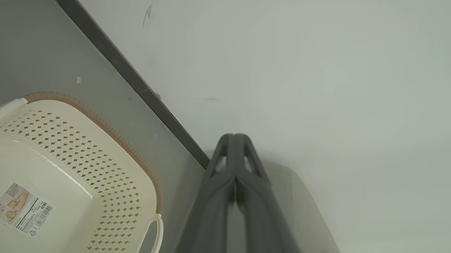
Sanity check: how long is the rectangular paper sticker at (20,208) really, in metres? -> Roughly 0.078 metres at its longest.
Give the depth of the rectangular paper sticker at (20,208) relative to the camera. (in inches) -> 14.6 inches from the camera.
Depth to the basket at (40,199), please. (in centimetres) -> Approximately 39.9 centimetres.
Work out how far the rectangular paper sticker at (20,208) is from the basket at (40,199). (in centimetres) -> Approximately 3.1 centimetres.
